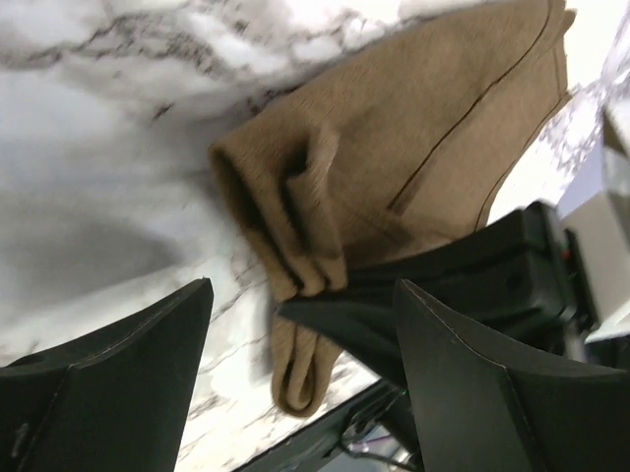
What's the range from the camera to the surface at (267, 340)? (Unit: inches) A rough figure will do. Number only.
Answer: 9
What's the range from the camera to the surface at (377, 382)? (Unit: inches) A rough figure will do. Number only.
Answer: 18
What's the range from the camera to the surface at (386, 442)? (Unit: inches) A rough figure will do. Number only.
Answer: 21
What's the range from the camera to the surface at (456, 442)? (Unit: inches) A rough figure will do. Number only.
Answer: 3
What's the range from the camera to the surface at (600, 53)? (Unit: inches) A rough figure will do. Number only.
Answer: 14
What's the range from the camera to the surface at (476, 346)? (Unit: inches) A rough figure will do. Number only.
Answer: 3
